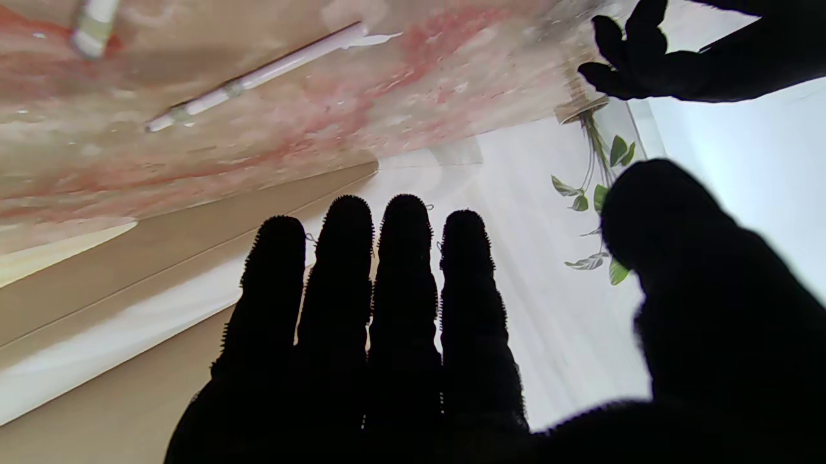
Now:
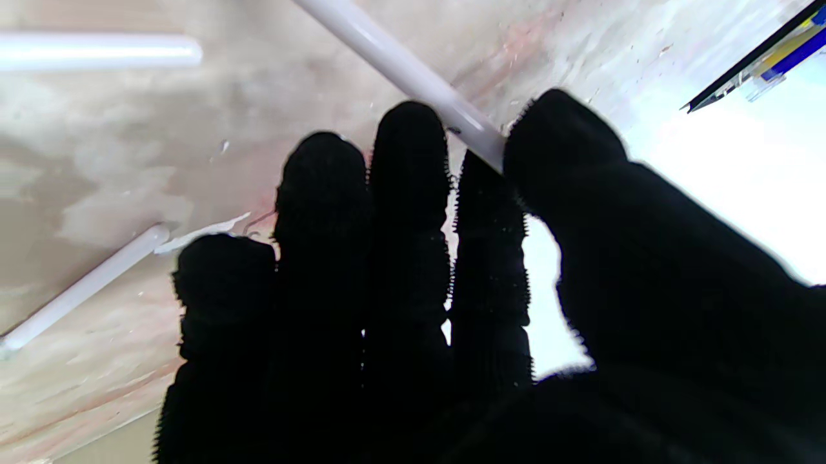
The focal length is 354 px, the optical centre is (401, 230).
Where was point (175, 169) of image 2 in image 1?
out of view
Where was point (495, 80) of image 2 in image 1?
out of view
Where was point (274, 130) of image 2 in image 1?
out of view
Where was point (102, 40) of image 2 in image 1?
out of view
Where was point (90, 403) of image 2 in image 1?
[196, 175]
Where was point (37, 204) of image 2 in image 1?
out of view
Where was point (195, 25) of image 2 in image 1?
out of view
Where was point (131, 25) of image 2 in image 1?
out of view
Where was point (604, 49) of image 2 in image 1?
out of view
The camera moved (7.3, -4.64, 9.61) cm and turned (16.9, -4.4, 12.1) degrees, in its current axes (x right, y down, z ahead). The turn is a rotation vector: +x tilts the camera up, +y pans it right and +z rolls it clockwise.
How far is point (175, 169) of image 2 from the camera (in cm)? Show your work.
In image 1: out of view, so can't triangulate
Estimated depth ≈ 12.8 cm
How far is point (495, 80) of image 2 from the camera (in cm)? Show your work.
In image 1: out of view, so can't triangulate
Estimated depth ≈ 19.1 cm
